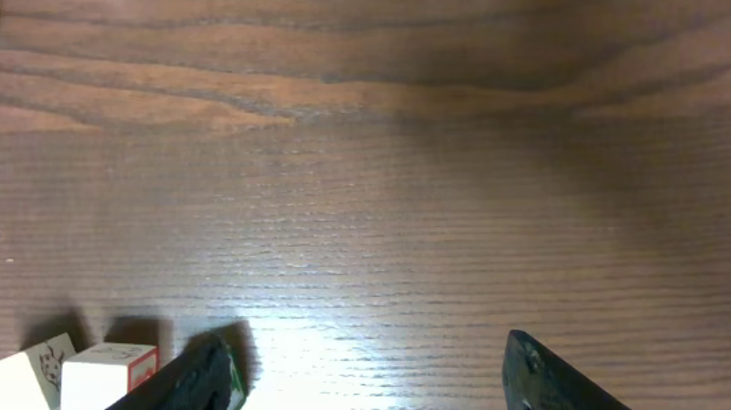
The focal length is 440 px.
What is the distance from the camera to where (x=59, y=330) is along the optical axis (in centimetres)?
22.7

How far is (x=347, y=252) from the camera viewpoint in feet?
0.732

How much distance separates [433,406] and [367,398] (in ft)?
0.109

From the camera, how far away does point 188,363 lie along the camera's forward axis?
7.6 cm

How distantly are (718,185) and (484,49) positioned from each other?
5.22 inches

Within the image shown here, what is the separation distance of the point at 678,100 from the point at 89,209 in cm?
30.2

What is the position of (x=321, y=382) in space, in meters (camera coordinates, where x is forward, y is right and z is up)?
(0.224, -0.023, -0.090)

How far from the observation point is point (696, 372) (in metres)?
0.219

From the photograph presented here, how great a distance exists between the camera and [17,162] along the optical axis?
227mm

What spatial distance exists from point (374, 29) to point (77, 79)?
156mm

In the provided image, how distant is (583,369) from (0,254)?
306 millimetres

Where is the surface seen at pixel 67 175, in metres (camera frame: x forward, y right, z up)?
(0.227, -0.155, 0.016)

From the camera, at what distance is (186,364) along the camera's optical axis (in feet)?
0.248

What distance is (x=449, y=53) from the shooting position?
0.726 ft

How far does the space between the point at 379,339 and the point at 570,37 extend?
178mm

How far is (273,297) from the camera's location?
0.224 meters

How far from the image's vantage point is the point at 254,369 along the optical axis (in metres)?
0.225

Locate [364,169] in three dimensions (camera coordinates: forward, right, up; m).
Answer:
(0.223, 0.000, 0.018)
